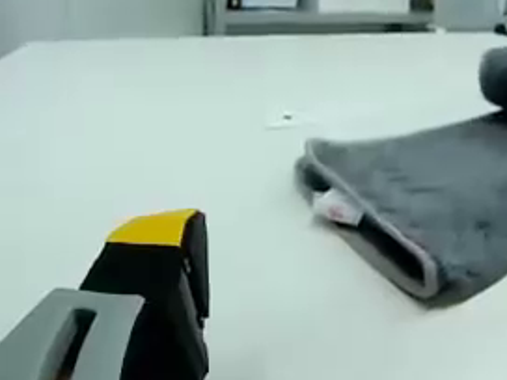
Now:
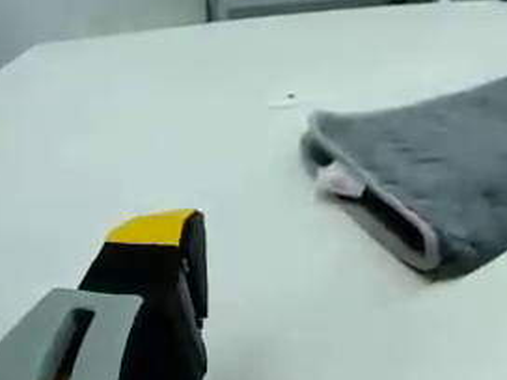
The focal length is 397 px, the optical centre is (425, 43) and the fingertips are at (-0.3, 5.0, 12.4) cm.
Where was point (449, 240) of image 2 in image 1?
[447, 269]
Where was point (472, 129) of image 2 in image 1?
[466, 161]
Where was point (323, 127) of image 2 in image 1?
[319, 154]
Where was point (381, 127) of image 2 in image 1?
[376, 156]
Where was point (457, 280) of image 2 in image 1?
[452, 308]
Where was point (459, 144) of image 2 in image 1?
[454, 175]
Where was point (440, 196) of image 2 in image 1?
[436, 225]
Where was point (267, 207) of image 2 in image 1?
[263, 228]
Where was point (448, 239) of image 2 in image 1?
[446, 267]
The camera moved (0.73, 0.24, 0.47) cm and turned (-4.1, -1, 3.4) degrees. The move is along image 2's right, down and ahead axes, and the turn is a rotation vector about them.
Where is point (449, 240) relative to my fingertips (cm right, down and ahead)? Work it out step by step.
Same point in image 1: (447, 269)
Lens distortion: too large to triangulate
Estimated depth ≈ 16.7 cm
Right of the camera ≈ 1.1 cm
Down from the camera ≈ 9.1 cm
Offset = (right, down, depth) − fingertips = (1.1, 9.1, 16.7) − (-0.3, 5.0, 12.4) = (1.4, 4.1, 4.3) cm
Between the fingers? no
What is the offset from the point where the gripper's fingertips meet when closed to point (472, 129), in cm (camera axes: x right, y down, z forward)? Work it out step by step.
Same point in image 1: (466, 161)
Lens distortion: small
Corrected for the turn = (466, 161) rotated by (4.1, 1, -3.4) degrees = (478, 128)
Parallax in x = 478 − 472 = 6 px, too small to triangulate
Estimated depth ≈ 29.3 cm
Right of the camera ≈ 3.5 cm
Down from the camera ≈ 6.5 cm
Offset = (right, down, depth) − fingertips = (3.5, 6.5, 29.3) − (-0.3, 5.0, 12.4) = (3.8, 1.5, 16.9) cm
Between the fingers? no
